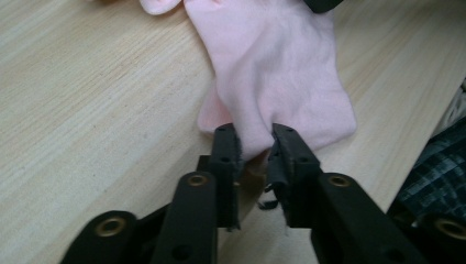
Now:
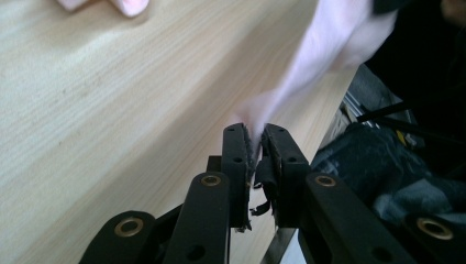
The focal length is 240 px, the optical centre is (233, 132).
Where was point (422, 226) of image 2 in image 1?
on the gripper
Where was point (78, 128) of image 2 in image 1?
[113, 111]
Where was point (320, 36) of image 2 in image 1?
out of view
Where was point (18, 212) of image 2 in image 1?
[52, 198]
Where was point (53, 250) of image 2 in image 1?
hidden
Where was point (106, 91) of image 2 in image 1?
[142, 71]
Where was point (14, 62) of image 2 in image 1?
[61, 49]
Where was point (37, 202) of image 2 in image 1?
[70, 189]
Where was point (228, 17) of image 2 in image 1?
out of view
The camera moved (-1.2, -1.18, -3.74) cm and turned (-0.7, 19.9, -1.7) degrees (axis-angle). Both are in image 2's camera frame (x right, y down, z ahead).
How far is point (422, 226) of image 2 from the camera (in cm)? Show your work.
Match in image 1: it moves with the camera, so can't triangulate
Depth by eye ≈ 5.7 cm
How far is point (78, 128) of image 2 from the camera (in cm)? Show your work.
Match in image 1: (113, 111)
Lens distortion: small
Without the rotation = (113, 111) rotated by (0.7, -19.9, 1.7) degrees = (-19, 95)
Disparity in x = -19 − 78 = -97 px
Pixels from centre = -19 − 233 = -252 px
Depth = (focal length × move right − pixels from centre × move ahead) / disparity = (240 × (-1.2) − (-252) × (-3.74)) / (-97) = (-288 − 942.48) / (-97) = -1230.48 / (-97) = 12.7 cm
